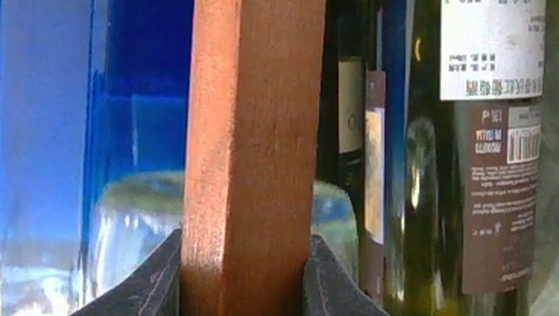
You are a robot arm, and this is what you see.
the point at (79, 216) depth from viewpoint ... 23.4 centimetres.
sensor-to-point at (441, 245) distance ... 26.7 centimetres.
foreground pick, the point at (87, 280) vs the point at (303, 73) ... The point at (303, 73).
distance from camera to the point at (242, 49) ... 10.7 centimetres.
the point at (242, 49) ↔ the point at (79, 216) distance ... 14.8 centimetres.
